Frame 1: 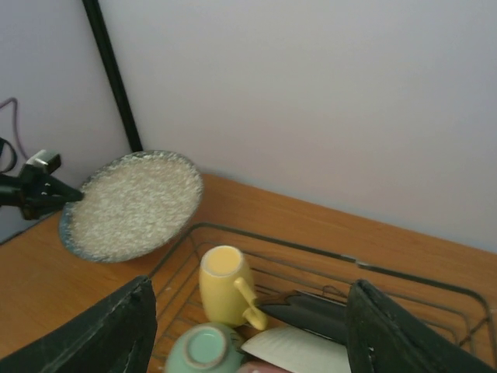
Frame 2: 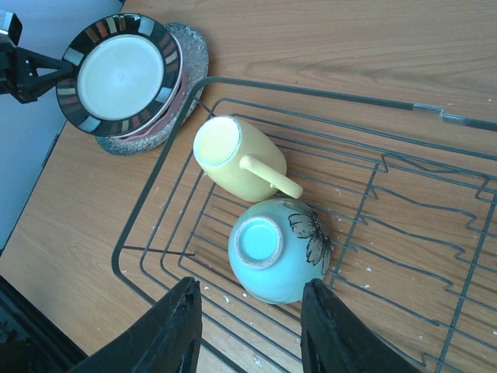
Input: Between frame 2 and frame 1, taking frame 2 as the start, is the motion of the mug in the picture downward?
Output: yes
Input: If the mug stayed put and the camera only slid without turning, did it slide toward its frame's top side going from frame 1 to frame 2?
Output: no
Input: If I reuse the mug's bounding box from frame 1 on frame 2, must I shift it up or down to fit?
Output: up
